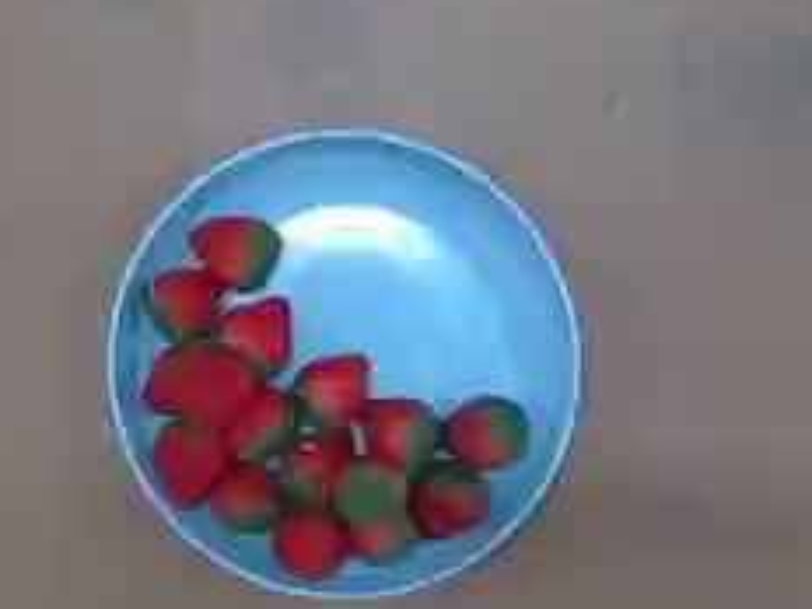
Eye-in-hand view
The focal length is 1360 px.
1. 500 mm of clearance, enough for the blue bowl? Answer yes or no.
Yes
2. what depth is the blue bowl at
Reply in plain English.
Its depth is about 579 mm.
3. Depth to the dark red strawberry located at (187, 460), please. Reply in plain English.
The depth is 571 mm.
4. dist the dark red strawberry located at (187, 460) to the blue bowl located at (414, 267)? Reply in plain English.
I'd say 126 mm.
